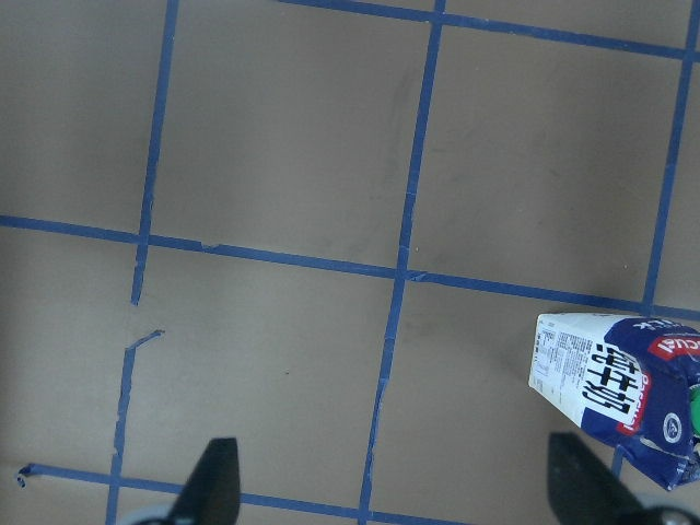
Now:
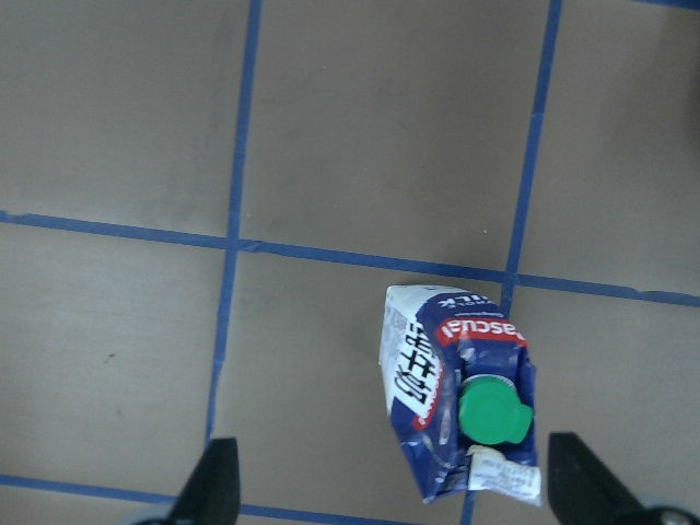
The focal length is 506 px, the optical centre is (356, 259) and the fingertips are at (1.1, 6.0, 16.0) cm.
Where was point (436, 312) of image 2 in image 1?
[637, 333]
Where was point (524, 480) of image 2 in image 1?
out of view
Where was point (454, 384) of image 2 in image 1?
[682, 391]
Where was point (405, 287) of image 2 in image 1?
[561, 314]
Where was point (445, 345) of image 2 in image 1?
[668, 359]
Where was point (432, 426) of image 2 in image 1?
[646, 430]
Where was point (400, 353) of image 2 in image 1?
[587, 371]
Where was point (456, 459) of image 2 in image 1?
[692, 454]
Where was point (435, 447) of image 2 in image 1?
[662, 446]
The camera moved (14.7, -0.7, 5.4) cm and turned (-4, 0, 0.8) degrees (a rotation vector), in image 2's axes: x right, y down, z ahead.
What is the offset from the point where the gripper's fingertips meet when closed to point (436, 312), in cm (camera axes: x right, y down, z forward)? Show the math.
In image 1: (637, 333)
Lens distortion: small
Corrected for the turn = (637, 333) rotated by (4, 0, -0.8) degrees = (636, 293)
Shift in x = 636 - 436 = 200 px
Pixels from centre = 636 - 356 = 280 px
Depth = (focal length · move right - pixels from centre · move ahead) / shift = (506 · 14.7 - 280 · 5.4) / 200 = (7438.2 - 1512) / 200 = 5926.2 / 200 = 29.6 cm
Right of the camera = (x - centre x) · depth / focal length = (436 - 356) · 29.6 / 506 = 4.7 cm
Down from the camera = (y - centre y) · depth / focal length = (312 - 259) · 29.6 / 506 = 3.1 cm
From the fingertips = (right, down, depth) - fingertips = (4.7, 3.1, 29.6) - (1.1, 6.0, 16.0) = (3.6, -2.9, 13.6) cm
Would closing now pinch that exact spot? no
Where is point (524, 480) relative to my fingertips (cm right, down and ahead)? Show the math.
In image 1: out of view, so can't triangulate
Depth by eye ≈ 24.1 cm
Right of the camera = (x - centre x) · depth / focal length = (524 - 356) · 24.1 / 506 = 8.0 cm
Down from the camera = (y - centre y) · depth / focal length = (480 - 259) · 24.1 / 506 = 10.5 cm
From the fingertips = (right, down, depth) - fingertips = (8.0, 10.5, 24.1) - (1.1, 6.0, 16.0) = (6.9, 4.5, 8.1) cm
Would closing now pinch that exact spot? no
